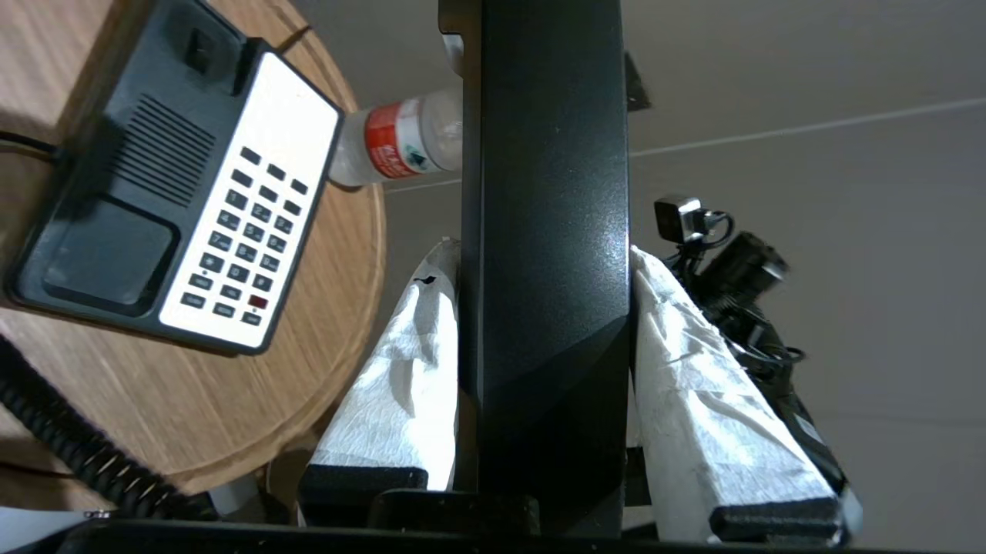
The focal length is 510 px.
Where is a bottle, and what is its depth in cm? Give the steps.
Position in the image: (402, 137)
Edge pixels: (390, 105), (403, 177)
Size in pixels = √((403 − 390)² + (177 − 105)²) = 73 px
Physical size ≈ 6.0 cm
Distance = focal length × physical size / size in pixels = 510 × 6.0 / 73 = 41.9 cm
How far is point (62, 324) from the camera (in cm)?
28.0
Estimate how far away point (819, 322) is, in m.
0.84
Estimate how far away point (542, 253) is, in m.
0.09
